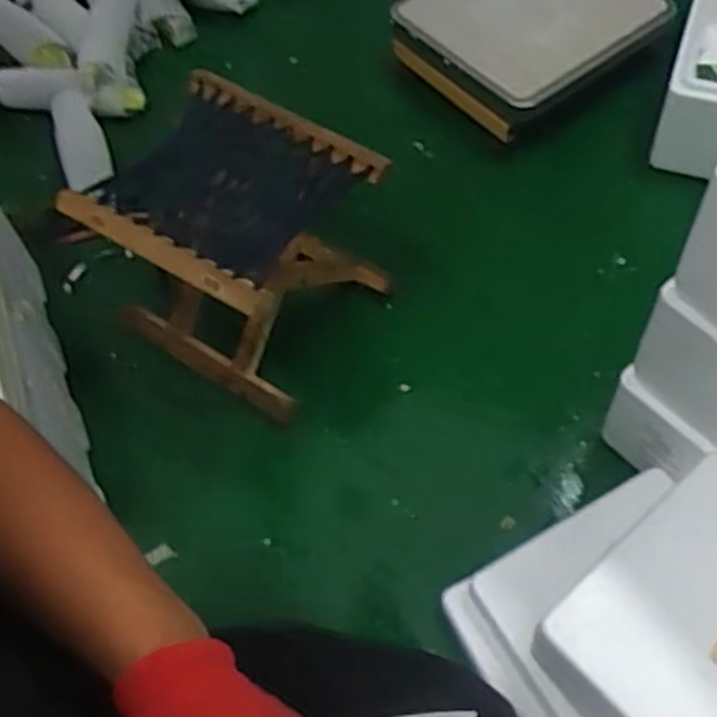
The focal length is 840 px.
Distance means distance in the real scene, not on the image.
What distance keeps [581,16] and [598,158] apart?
0.712 feet

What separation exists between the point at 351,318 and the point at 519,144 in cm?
39.3

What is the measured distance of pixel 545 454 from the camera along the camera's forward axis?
3.306 feet

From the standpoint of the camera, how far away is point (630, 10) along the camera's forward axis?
1274 mm

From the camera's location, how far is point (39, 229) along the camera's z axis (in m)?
1.22

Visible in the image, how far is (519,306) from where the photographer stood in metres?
1.14

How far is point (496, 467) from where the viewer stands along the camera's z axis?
3.278 feet

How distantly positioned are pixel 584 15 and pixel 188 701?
1.19m

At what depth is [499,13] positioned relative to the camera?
49.88 inches

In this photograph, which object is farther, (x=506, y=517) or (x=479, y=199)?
(x=479, y=199)

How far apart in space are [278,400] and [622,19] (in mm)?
773

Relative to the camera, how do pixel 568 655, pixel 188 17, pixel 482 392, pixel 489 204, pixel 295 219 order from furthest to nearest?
pixel 188 17, pixel 489 204, pixel 482 392, pixel 295 219, pixel 568 655

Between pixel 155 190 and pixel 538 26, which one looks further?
pixel 538 26

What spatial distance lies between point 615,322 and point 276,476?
48.7cm

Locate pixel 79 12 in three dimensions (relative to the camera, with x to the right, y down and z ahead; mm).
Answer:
(-447, -555, 1418)

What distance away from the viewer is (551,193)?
4.039ft

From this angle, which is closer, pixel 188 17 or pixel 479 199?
pixel 479 199

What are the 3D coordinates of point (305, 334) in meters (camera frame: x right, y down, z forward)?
(-0.069, -0.031, 1.106)

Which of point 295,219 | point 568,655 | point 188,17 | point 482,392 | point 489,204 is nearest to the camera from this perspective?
point 568,655

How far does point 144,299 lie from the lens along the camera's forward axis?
1.14m

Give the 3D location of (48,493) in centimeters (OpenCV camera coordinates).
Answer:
(-15.8, 6.9, 43.5)

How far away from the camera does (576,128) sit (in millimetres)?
1232

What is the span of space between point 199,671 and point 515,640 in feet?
1.69
